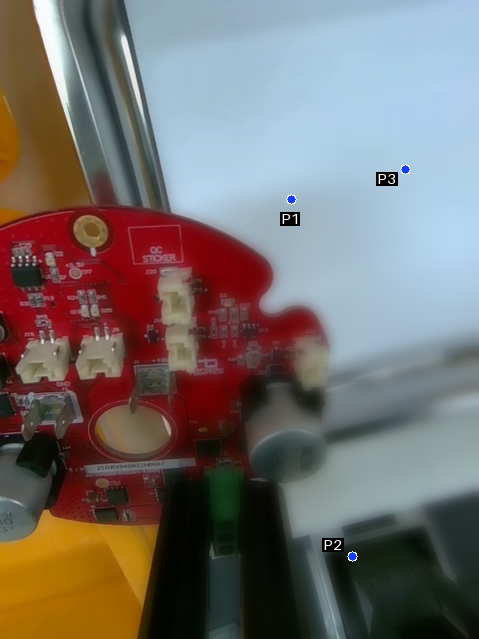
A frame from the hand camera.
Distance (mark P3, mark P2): 578 millimeters
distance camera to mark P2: 569 millimeters
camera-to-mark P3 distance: 199 millimeters
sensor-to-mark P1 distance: 197 millimeters
